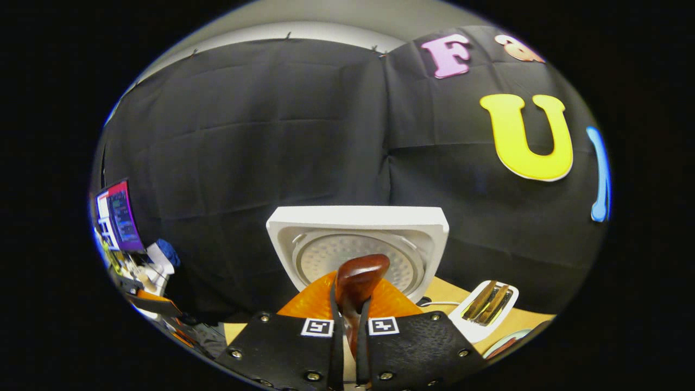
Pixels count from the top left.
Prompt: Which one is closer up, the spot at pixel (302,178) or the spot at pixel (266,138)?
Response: The spot at pixel (266,138)

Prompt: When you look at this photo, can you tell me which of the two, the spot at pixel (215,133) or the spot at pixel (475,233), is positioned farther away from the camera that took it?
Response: The spot at pixel (215,133)

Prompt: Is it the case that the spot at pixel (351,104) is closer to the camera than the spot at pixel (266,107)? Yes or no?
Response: No

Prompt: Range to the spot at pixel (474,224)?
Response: 0.439 m

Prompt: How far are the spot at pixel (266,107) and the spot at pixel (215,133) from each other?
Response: 0.245 m

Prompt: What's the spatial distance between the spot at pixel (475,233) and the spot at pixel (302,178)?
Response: 0.701 m

